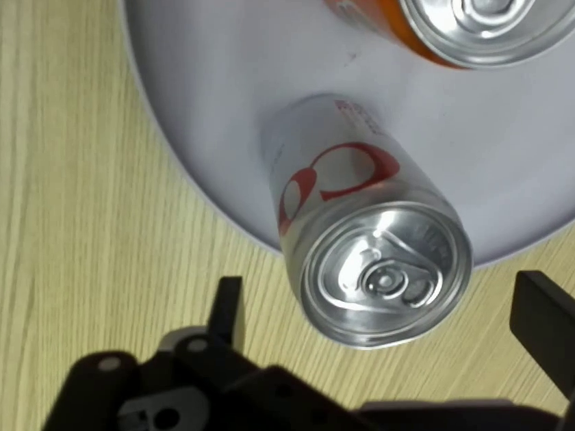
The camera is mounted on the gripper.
- From this photo, how wide is the silver can near 376,245?
- Roughly 5.0 centimetres.
- Which has more distance from the camera: the silver can near 376,245 or the orange can near 463,31?
- The silver can.
